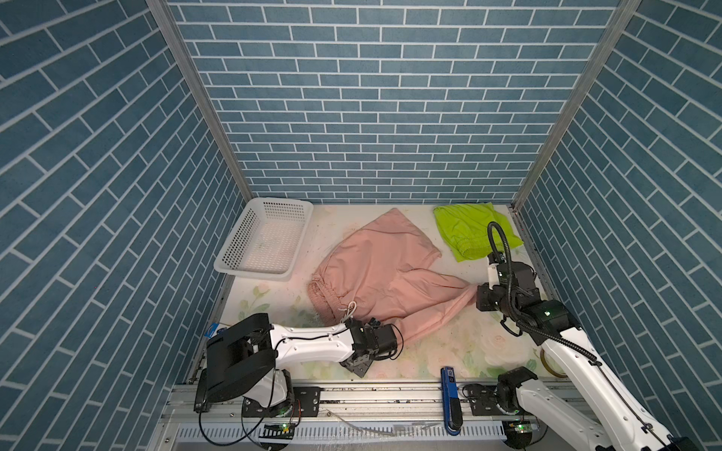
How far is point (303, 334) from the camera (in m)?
0.502
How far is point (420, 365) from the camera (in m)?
0.823
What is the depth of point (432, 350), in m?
0.845
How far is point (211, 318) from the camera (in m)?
0.963
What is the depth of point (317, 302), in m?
0.940
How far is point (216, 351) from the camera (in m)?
0.453
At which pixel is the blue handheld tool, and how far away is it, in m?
(448, 375), 0.766 m
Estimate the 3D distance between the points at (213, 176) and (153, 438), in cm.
77.7
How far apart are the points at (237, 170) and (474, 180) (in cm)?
98.0
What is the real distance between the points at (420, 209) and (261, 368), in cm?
96.3
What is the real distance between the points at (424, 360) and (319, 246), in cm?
56.6
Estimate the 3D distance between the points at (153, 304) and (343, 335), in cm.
52.6
